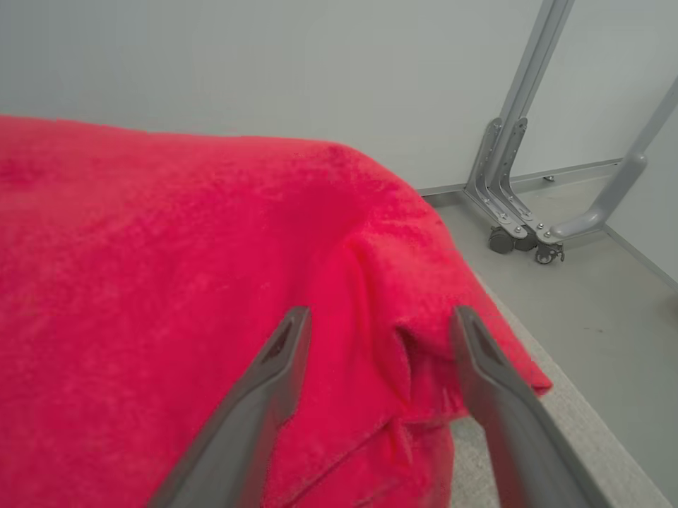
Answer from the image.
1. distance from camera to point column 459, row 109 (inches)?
27.8
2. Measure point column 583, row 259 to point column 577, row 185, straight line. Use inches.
16.0
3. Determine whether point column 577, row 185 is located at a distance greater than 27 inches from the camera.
yes
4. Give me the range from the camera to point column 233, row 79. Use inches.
21.4
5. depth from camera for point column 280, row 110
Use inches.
23.4
